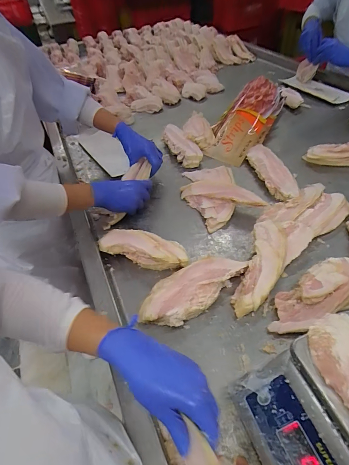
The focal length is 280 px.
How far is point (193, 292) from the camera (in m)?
0.473
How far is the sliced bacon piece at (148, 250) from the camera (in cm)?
55.6
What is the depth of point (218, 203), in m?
0.658
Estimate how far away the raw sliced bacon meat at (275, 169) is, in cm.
72.1
